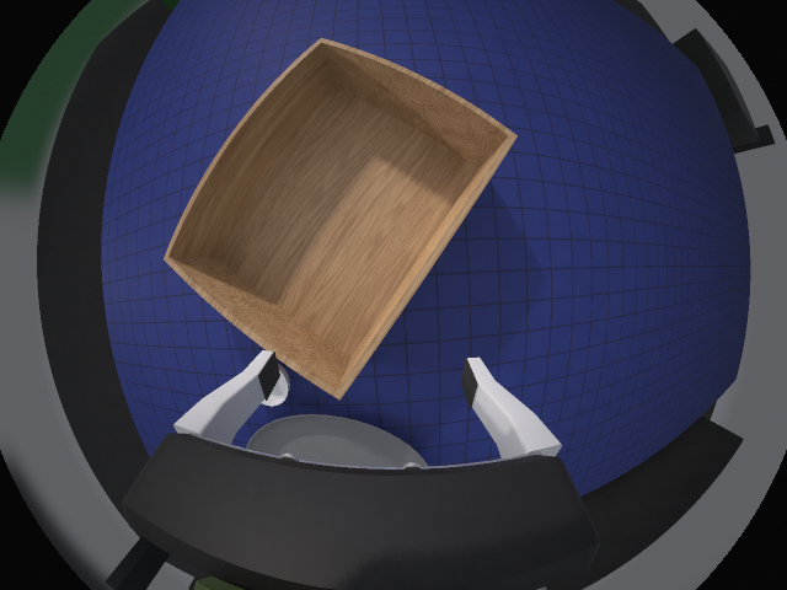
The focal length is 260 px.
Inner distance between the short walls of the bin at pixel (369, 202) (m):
0.222
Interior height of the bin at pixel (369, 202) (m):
0.075
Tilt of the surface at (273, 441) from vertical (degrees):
71
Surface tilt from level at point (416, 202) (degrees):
0
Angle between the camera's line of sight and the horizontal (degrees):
84
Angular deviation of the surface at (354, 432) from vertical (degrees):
70
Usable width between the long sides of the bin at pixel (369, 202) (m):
0.176
